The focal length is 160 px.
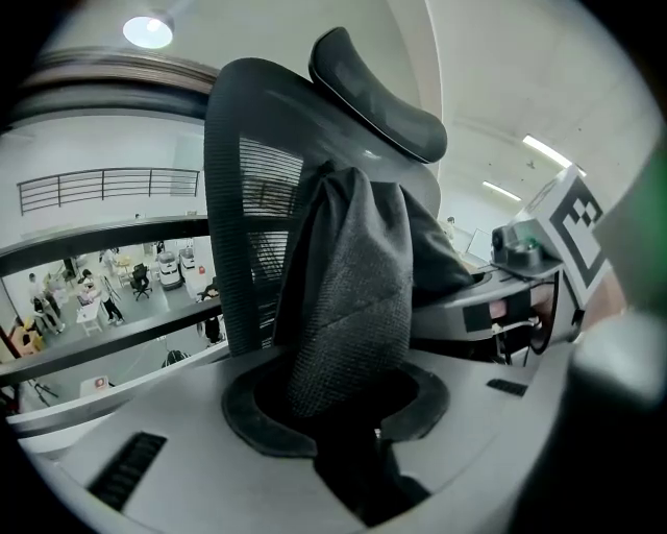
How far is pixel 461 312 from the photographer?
8.0 centimetres

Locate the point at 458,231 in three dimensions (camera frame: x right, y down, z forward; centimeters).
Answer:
(392.0, -103.5, 410.6)

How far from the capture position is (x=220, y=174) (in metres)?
0.117

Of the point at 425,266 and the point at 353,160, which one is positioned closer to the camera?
the point at 425,266

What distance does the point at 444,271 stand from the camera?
0.400 feet

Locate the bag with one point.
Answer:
(350, 302)

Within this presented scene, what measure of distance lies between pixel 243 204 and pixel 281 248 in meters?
0.059

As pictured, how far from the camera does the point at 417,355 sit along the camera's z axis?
7.2 cm

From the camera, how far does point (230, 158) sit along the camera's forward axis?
11.8 centimetres

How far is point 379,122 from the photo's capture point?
0.735 feet

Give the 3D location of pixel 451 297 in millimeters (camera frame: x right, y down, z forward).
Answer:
(85, 24, 95)

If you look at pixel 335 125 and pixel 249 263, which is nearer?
pixel 249 263

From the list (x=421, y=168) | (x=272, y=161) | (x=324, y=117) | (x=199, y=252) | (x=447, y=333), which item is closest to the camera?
(x=447, y=333)

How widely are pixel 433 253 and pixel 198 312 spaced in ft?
1.277

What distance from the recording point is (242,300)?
144 mm

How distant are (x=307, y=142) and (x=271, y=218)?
0.343 ft

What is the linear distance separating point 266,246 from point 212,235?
53 mm

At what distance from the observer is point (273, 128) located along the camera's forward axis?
0.133m
